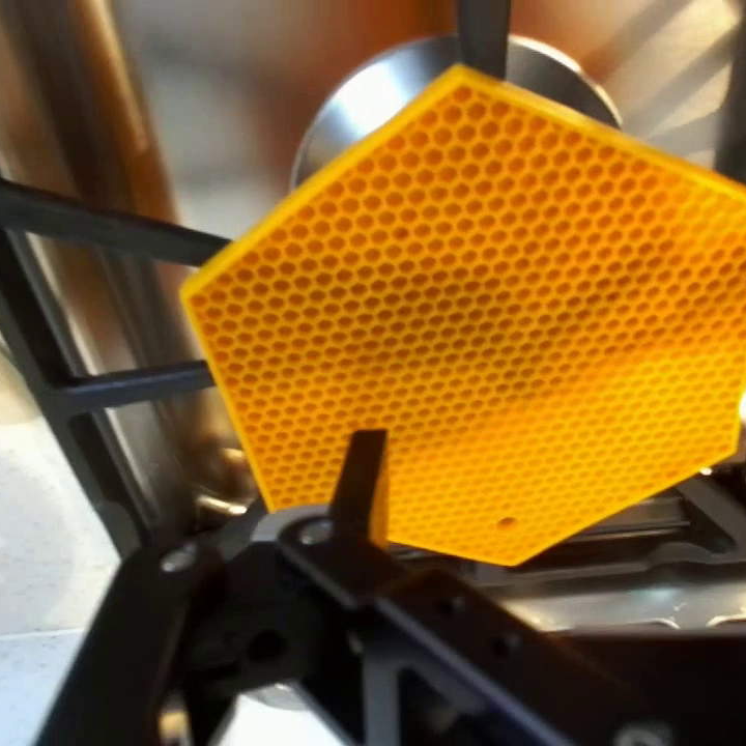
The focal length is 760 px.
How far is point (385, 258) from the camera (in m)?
0.202
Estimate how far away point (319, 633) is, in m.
0.117
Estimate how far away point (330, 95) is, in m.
0.249
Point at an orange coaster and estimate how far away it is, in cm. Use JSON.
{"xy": [488, 298], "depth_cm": 21.5}
